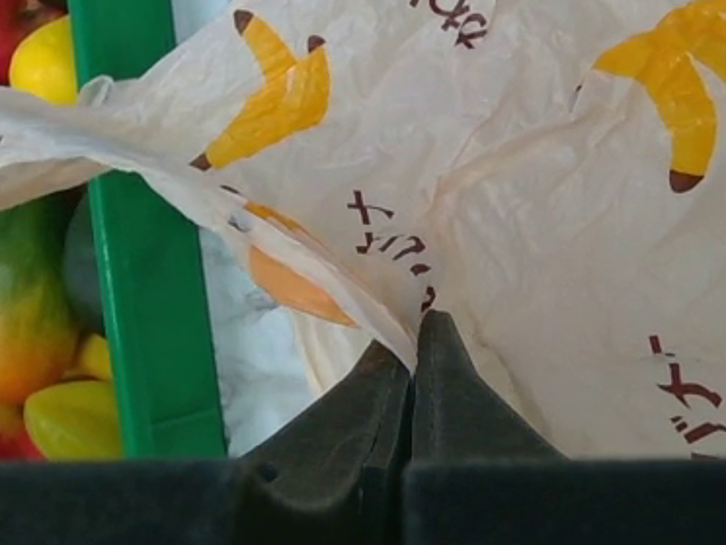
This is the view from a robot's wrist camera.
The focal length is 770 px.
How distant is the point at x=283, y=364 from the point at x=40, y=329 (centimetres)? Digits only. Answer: 13.3
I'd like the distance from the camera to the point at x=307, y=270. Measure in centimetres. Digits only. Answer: 14.5
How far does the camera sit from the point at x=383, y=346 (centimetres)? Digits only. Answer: 12.4
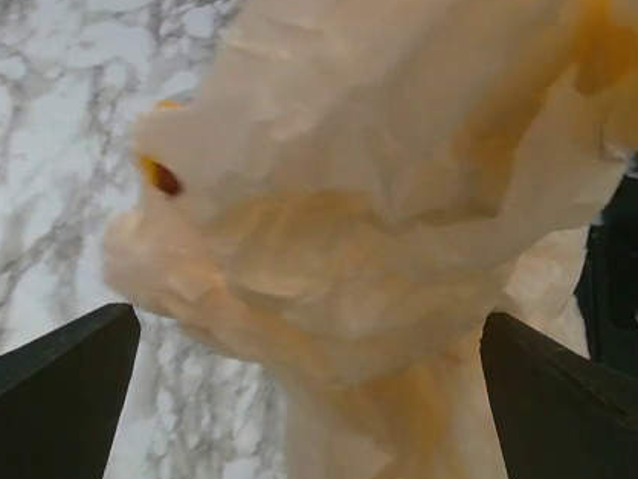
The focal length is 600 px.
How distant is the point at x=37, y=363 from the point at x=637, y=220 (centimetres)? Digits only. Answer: 57.1
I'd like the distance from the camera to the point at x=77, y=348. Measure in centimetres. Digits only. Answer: 11.6
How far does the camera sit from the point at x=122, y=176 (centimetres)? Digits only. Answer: 58.9
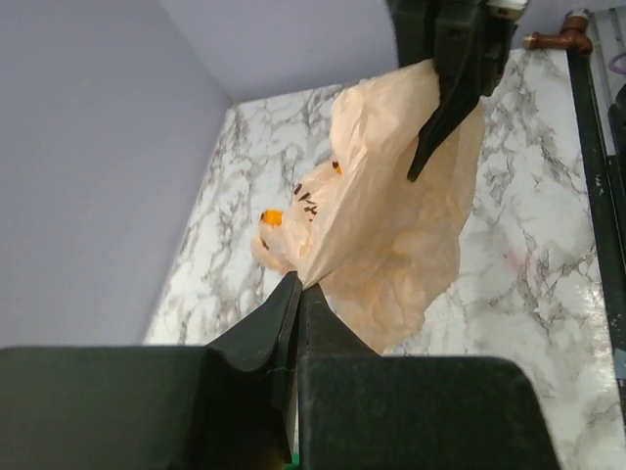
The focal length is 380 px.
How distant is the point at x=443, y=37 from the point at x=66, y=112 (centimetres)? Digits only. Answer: 59.9
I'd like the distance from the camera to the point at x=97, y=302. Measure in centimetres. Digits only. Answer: 63.2
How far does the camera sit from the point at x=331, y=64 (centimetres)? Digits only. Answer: 83.3
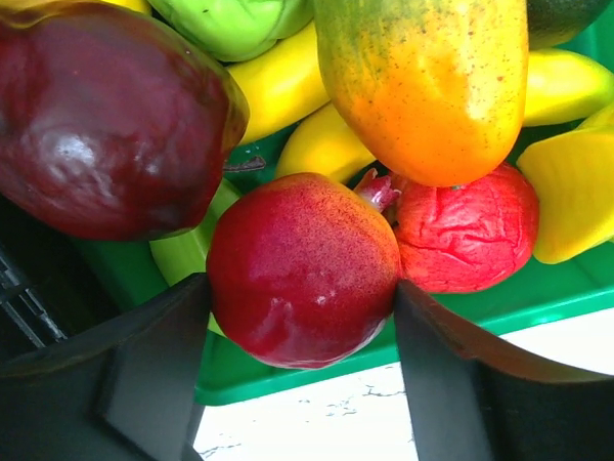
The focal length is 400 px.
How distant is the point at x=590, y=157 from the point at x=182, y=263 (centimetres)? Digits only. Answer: 16.4
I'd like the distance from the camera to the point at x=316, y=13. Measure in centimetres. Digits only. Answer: 12.3
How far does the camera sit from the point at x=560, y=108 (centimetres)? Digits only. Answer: 15.3
